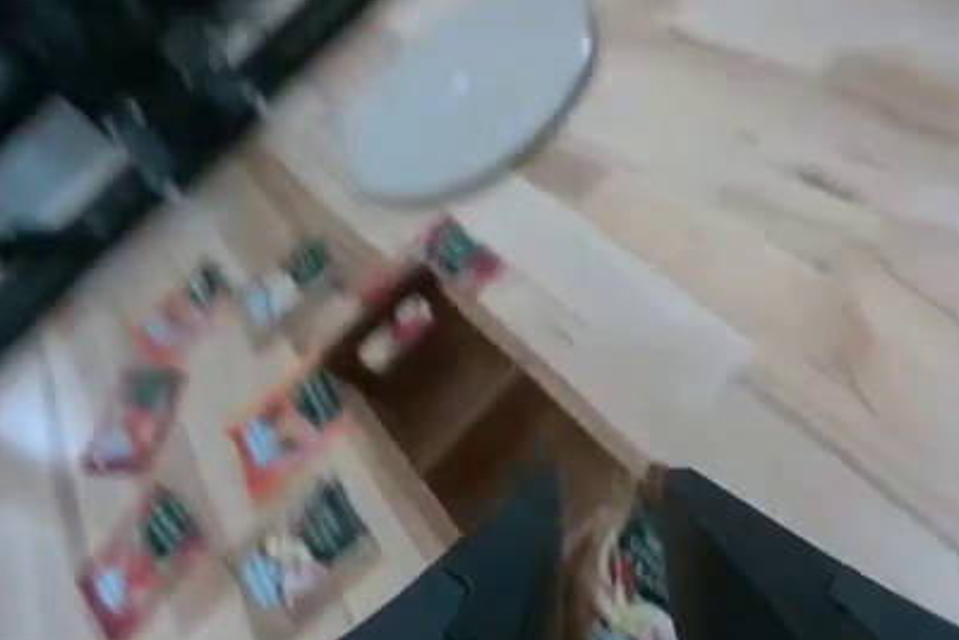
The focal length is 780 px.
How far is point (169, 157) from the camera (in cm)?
65.4
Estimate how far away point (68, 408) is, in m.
0.57
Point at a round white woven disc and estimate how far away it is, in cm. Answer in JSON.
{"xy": [473, 94], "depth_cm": 52.2}
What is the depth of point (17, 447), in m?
0.58
